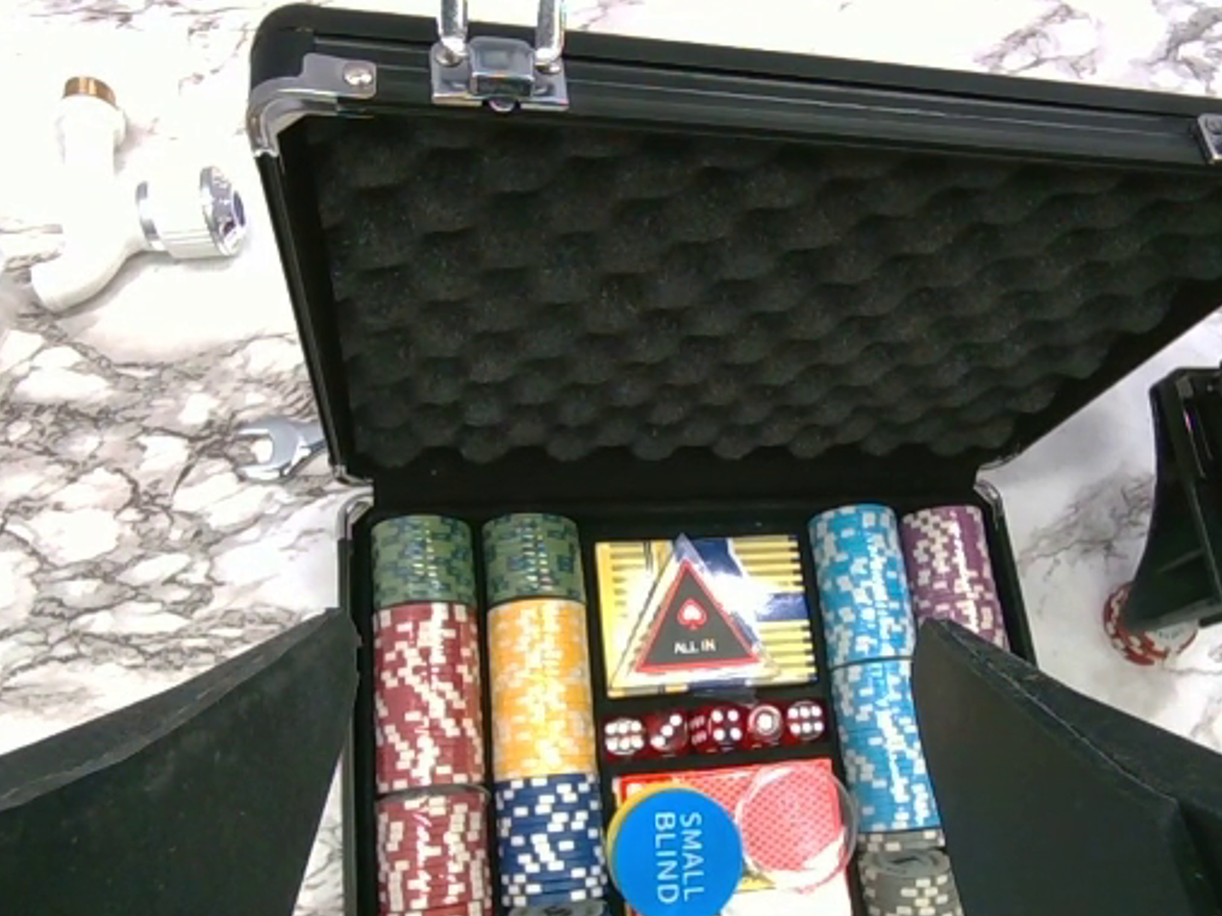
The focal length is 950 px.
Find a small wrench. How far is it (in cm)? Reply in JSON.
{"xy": [297, 442], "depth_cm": 41.1}
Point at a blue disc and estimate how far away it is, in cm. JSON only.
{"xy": [678, 861], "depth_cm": 35.5}
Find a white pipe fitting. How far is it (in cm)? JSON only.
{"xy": [112, 222], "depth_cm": 40.2}
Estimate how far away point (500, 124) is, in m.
0.216
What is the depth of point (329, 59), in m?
0.192
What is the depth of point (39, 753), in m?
0.091
